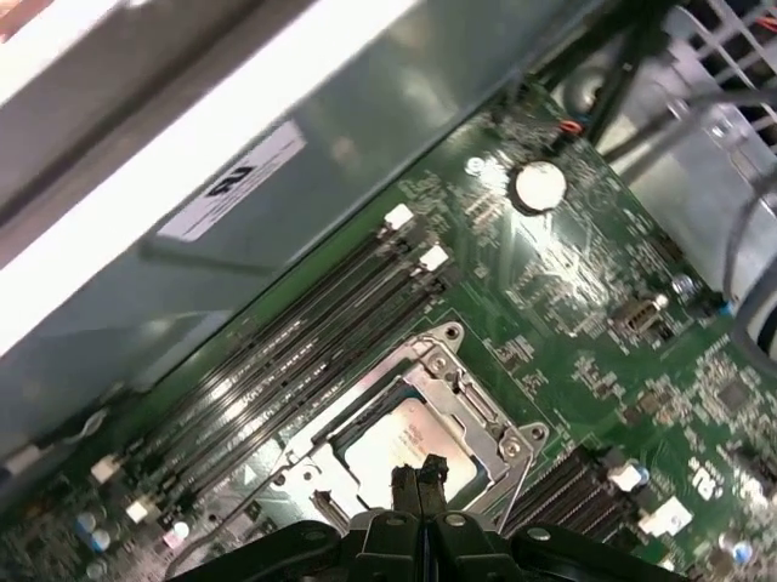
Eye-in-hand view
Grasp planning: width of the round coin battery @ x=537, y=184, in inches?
1.0 inches
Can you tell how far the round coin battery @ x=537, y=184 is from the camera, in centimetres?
19.6 centimetres
